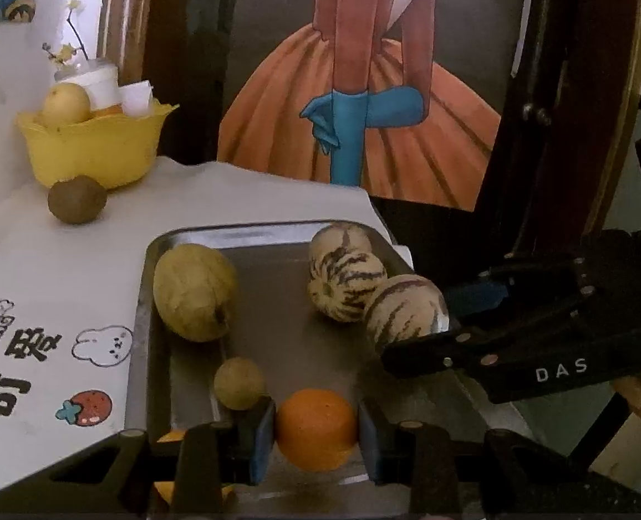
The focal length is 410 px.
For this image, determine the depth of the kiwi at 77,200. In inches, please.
13.6in
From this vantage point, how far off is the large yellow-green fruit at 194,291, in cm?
21.4cm
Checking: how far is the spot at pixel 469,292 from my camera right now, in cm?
22.8cm
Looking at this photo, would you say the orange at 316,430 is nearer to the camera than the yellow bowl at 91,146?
yes
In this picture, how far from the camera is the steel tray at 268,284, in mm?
309mm
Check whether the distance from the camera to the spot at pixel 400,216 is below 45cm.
no
